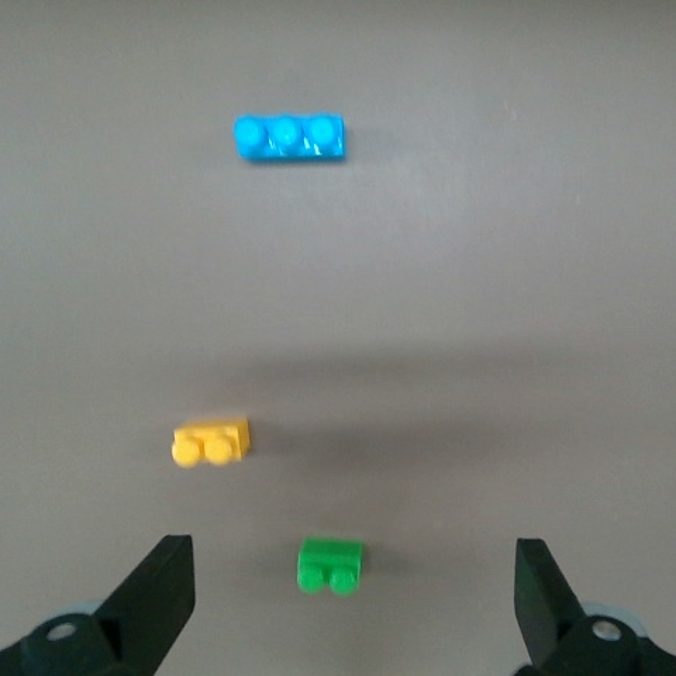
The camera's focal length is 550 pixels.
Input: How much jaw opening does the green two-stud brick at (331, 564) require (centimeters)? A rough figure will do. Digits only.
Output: 6
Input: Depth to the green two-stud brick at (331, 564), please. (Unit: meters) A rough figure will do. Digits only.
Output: 0.56
